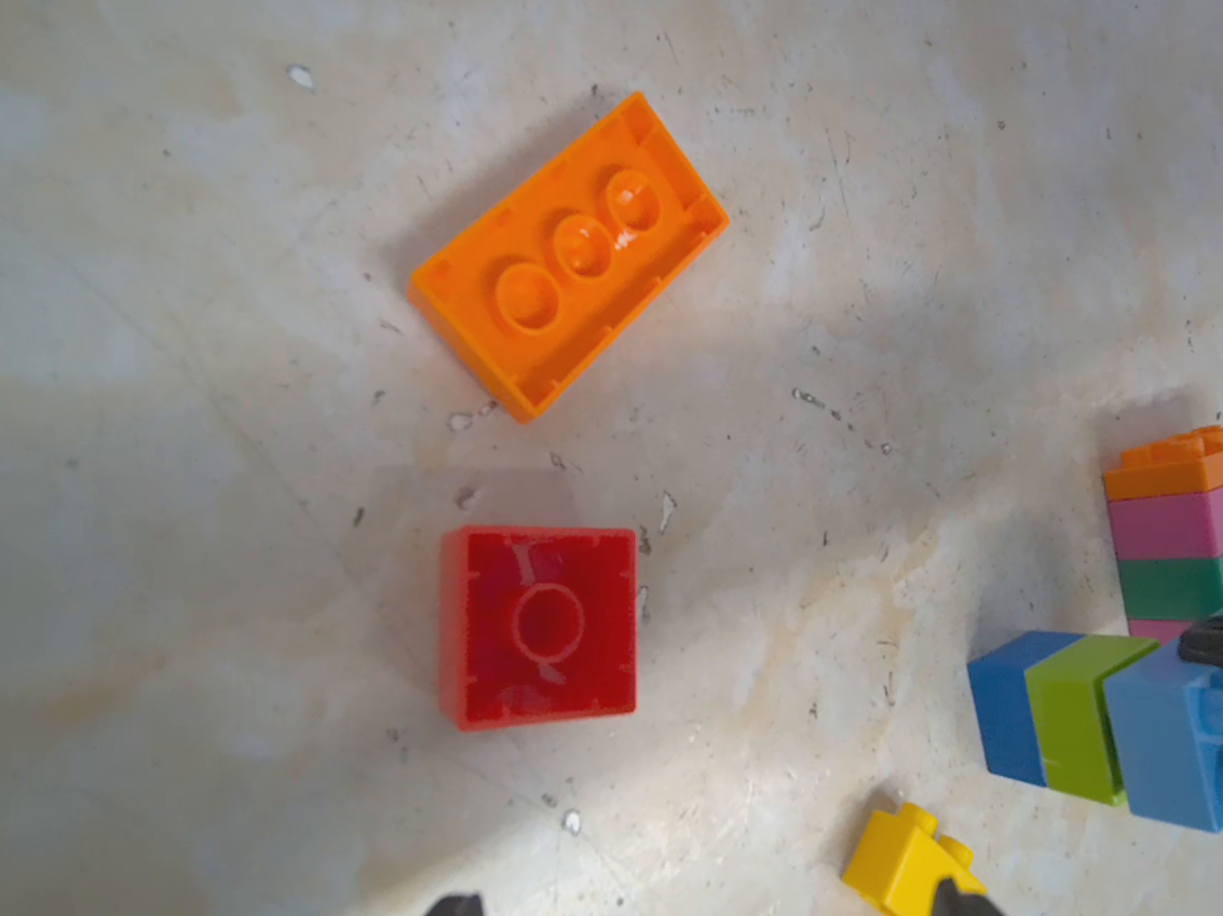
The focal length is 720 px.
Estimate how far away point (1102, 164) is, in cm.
25.2
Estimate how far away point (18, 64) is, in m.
0.112
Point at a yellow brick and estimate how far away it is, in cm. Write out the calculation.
Location: (900, 864)
Opposite edges: (880, 911), (940, 837)
Size in pixels = √((940 - 880)² + (911 - 837)²) = 95 px
Real size ≈ 2.2 cm
Distance = focal length · real size / size in pixels = 720 · 2.2 / 95 = 16.7 cm
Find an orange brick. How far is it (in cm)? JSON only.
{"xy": [533, 289], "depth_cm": 14.0}
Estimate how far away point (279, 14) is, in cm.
13.0
